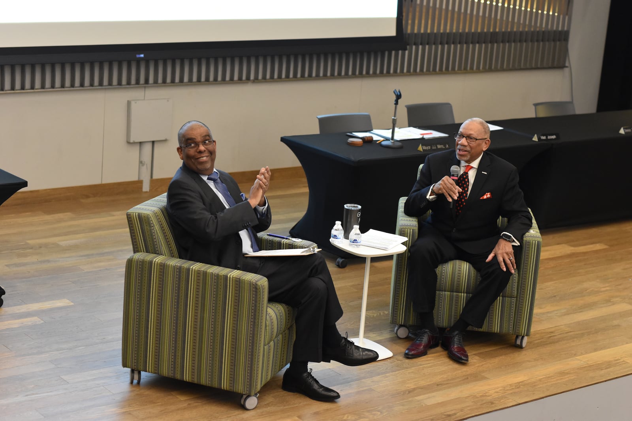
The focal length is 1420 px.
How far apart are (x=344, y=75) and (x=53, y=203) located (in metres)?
3.67

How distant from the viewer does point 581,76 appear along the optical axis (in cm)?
1750

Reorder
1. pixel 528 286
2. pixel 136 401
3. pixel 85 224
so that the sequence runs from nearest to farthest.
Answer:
pixel 136 401 → pixel 528 286 → pixel 85 224

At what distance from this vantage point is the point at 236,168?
1363 centimetres

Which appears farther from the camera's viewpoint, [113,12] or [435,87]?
[435,87]

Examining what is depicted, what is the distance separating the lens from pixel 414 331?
809 cm

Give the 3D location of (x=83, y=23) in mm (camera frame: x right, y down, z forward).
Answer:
(-1886, -1522, 11503)

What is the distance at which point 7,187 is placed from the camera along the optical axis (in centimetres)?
758

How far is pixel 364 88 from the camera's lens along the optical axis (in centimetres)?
1466

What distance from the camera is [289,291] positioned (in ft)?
21.8

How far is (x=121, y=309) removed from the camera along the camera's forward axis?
832 cm

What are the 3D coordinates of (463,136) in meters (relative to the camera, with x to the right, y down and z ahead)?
(0.83, -0.41, 7.96)

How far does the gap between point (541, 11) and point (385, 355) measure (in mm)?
9713

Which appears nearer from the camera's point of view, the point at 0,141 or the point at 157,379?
the point at 157,379

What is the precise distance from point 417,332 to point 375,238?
67 centimetres

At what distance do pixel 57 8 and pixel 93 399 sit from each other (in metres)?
5.55

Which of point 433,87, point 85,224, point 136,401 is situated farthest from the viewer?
point 433,87

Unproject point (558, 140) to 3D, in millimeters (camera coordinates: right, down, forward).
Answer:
(1936, -562, 11327)

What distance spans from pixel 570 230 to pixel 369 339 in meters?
4.61

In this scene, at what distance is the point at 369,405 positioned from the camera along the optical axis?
6.64 meters

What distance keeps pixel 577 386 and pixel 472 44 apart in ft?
29.4

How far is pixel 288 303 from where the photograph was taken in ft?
22.0

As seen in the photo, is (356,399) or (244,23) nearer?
(356,399)
